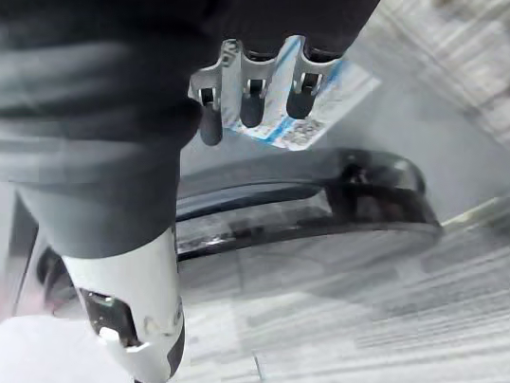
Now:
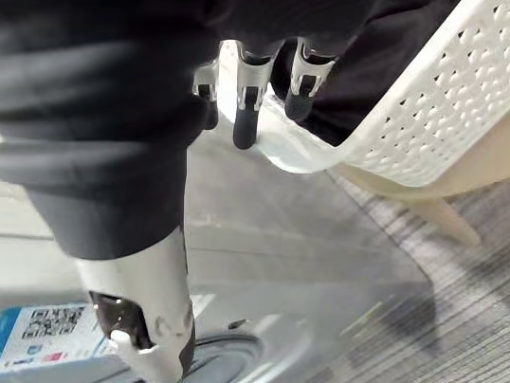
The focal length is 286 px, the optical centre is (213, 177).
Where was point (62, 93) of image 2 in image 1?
on the gripper
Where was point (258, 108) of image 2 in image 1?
moved
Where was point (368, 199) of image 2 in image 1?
[496, 93]
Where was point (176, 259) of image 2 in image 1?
on the gripper
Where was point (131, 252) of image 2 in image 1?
on the gripper
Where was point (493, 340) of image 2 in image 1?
out of view
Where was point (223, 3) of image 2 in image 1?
on the gripper
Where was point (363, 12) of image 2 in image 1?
on the gripper
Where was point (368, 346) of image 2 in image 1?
[449, 253]
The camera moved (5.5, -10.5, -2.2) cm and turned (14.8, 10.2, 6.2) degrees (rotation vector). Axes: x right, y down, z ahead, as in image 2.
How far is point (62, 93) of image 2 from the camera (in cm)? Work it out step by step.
Same point in image 1: it moves with the camera, so can't triangulate
Depth ≈ 4.7 cm
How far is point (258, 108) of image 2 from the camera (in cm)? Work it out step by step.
Same point in image 1: it moved, so can't triangulate
Depth ≈ 16.9 cm
